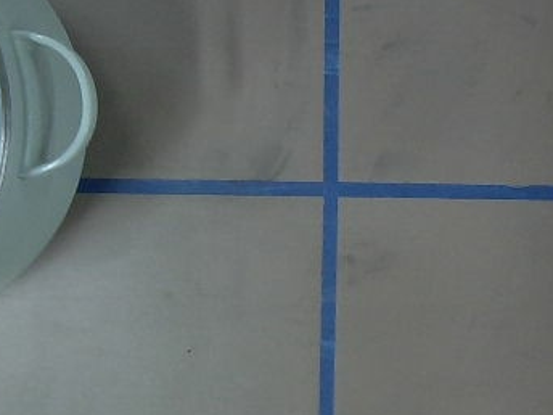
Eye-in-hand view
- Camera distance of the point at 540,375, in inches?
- about 19.5 inches
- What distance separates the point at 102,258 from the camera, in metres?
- about 0.507 metres
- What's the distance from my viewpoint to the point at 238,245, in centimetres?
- about 50.0 centimetres
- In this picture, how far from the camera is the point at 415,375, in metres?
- about 0.501 metres
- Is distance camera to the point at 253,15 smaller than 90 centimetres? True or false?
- true
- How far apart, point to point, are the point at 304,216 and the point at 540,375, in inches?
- about 7.6 inches
